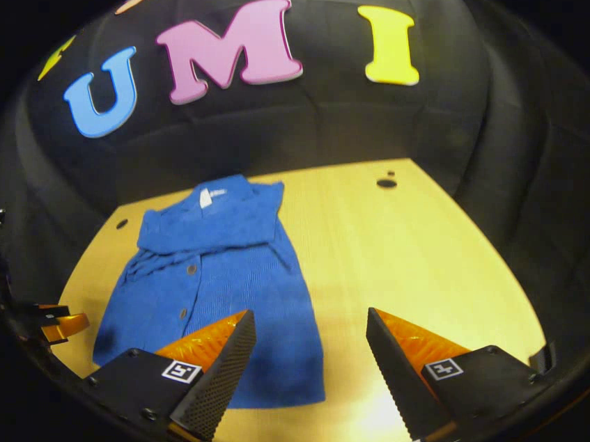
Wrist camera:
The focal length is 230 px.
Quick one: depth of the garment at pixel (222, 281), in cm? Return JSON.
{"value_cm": 36.0}
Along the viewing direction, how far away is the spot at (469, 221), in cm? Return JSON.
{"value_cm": 39.4}
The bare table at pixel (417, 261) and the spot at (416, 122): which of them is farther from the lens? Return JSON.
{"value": "spot at (416, 122)"}
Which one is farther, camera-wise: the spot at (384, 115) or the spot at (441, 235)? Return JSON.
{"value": "spot at (384, 115)"}
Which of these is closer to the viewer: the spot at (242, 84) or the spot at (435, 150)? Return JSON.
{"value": "spot at (242, 84)"}
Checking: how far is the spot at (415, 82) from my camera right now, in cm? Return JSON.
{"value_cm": 43.0}
